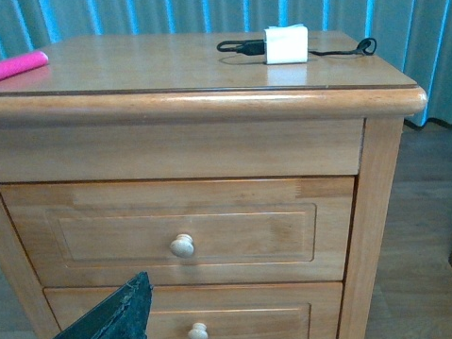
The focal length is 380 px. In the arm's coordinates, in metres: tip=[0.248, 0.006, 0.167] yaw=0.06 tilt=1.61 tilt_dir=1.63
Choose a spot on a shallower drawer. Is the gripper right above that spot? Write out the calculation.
Shallower drawer: pixel (248, 325)
Spot straight below the gripper: below the image
Error right in the image ≈ -0.045 m
Error up in the image ≈ 0.290 m
Image right, in the arm's axes = (cos(yaw), sin(yaw)) = (cos(0.06), sin(0.06)) = (0.998, 0.060)
Image up, in the arm's axes = (-sin(yaw), cos(yaw)) = (-0.060, 0.998)
Move = error right × image right + error up × image up = -0.045 × (0.998, 0.060) + 0.290 × (-0.060, 0.998) = (-0.062, 0.287) m
Target = tip + move = (0.248, 0.006) + (-0.062, 0.287) = (0.186, 0.293) m
Length of the move = √((-0.062)² + 0.287²) = 0.294 m
Lined up (within 0.02 m)? 0.294 ≥ 0.02, so no
